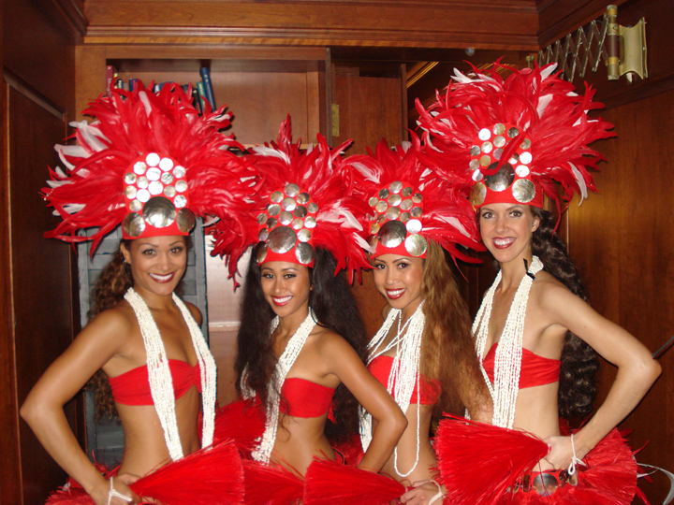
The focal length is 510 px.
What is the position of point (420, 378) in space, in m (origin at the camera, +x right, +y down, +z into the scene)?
(0.31, 0.47, 1.90)

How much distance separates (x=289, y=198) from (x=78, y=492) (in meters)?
1.24

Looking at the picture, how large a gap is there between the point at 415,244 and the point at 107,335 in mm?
1135

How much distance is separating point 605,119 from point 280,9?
166 centimetres

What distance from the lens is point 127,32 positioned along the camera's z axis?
102 inches

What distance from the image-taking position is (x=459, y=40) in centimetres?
269

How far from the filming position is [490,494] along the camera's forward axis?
5.18ft

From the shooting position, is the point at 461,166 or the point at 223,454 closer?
the point at 223,454

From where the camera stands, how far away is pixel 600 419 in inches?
62.1

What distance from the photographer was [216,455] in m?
1.62

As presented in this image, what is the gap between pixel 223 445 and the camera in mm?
1639

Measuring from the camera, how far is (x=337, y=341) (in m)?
1.83

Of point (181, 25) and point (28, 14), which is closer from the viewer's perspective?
point (28, 14)

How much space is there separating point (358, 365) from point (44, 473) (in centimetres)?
135

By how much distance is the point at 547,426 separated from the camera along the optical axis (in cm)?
175

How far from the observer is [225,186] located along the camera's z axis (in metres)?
1.84

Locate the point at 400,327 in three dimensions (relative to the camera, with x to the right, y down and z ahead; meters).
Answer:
(0.25, 0.30, 2.06)

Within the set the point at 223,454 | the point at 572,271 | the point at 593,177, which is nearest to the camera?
the point at 223,454

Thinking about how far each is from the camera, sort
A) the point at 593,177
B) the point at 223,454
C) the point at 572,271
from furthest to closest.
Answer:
the point at 593,177, the point at 572,271, the point at 223,454

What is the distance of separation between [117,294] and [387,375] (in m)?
1.06

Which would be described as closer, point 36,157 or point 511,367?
point 511,367

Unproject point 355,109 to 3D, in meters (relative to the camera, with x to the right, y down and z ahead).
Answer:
(0.11, -0.87, 3.13)

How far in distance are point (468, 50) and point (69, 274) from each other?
2314mm
